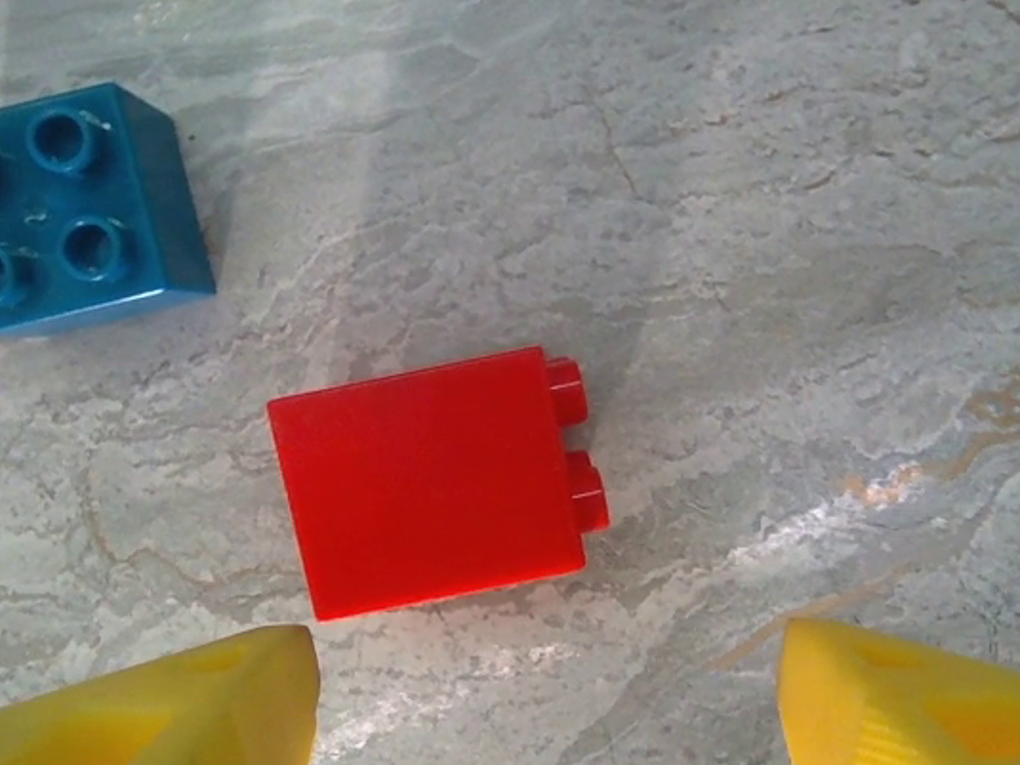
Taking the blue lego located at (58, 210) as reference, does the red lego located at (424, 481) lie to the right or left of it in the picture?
right
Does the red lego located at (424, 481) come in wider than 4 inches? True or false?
False
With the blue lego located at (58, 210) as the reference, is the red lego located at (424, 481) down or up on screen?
down
